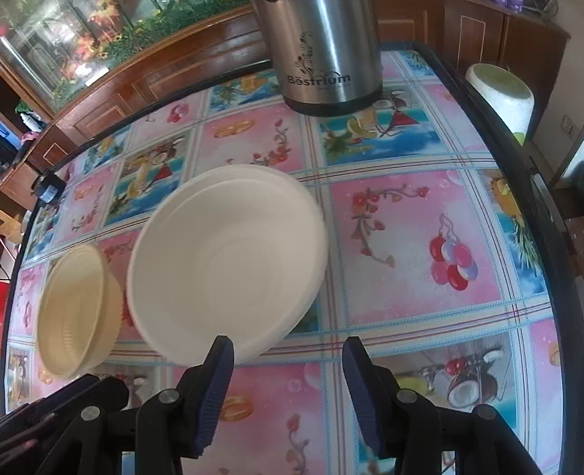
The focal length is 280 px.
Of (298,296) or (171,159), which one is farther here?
(171,159)

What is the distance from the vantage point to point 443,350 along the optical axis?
6.25 inches

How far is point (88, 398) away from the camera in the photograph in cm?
8.6

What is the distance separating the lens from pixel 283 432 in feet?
0.516

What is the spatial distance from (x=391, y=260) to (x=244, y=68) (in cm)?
37.2

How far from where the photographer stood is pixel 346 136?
269 mm

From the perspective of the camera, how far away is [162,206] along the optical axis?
0.684 feet

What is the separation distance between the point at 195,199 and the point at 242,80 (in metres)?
0.265

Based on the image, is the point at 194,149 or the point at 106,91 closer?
the point at 194,149

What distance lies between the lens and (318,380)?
17.1cm

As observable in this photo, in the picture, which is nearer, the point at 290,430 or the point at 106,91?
the point at 290,430

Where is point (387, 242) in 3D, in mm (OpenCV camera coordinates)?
(73, 3, 207)

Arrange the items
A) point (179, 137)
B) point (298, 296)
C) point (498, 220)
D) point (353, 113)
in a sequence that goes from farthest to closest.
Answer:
point (179, 137) > point (353, 113) > point (498, 220) > point (298, 296)

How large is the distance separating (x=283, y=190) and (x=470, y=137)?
211mm

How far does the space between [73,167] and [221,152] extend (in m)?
0.385

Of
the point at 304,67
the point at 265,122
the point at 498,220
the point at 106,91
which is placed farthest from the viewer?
the point at 106,91

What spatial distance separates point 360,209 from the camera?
0.739 ft

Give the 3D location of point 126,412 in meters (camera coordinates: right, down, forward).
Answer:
(-0.054, 0.054, 0.065)

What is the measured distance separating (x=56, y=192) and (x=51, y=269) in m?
0.179

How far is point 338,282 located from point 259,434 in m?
0.126

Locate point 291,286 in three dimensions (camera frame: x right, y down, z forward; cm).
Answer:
(-0.1, 3.5, 20.2)

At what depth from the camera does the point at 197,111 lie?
1.194 feet

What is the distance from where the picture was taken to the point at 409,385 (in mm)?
154
